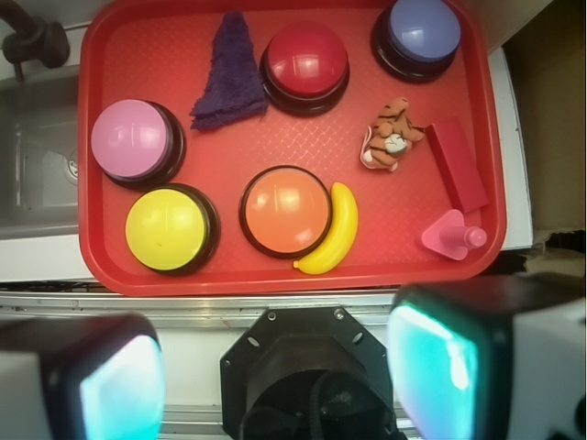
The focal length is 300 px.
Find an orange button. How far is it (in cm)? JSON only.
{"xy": [285, 209], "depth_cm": 26.3}
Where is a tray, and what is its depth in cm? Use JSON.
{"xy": [102, 266], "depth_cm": 28.6}
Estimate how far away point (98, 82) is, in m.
0.294
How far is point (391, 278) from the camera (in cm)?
28.8
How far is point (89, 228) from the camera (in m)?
0.285
